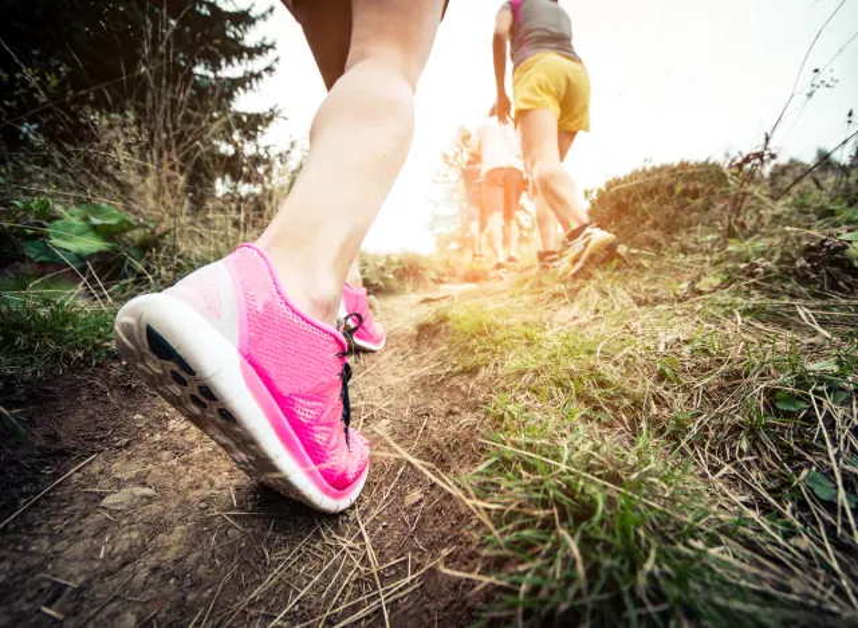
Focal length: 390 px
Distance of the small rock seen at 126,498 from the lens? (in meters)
approx. 0.359m
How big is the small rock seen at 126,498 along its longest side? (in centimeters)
approx. 5.2cm
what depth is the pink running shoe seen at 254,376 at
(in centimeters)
approx. 30.8cm
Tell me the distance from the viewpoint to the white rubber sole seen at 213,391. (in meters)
approx. 0.282m
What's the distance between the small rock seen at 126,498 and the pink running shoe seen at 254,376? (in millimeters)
approx. 192mm
